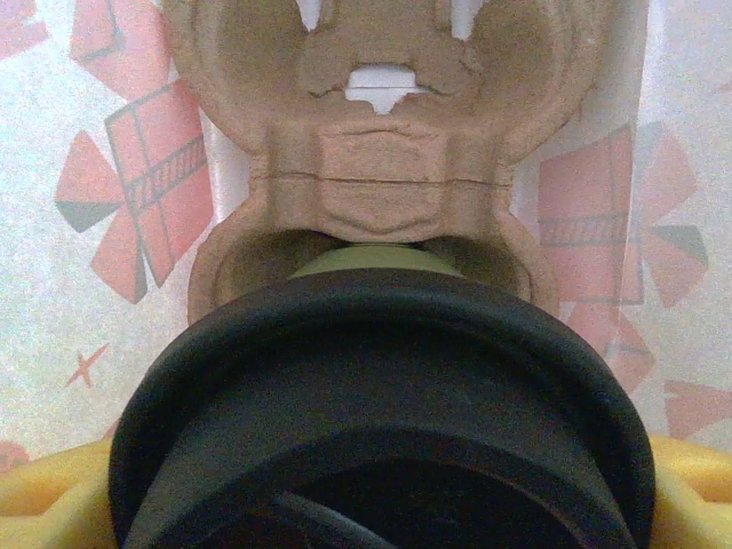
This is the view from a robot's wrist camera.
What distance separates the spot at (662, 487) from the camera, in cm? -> Close to 6.6 cm.
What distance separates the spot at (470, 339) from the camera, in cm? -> Close to 6.2 cm.
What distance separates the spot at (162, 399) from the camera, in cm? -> Close to 6.2 cm.
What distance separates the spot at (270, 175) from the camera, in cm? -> Close to 11.5 cm.
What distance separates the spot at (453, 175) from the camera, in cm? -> Close to 11.7 cm.
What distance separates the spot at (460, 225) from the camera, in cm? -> Close to 12.1 cm.
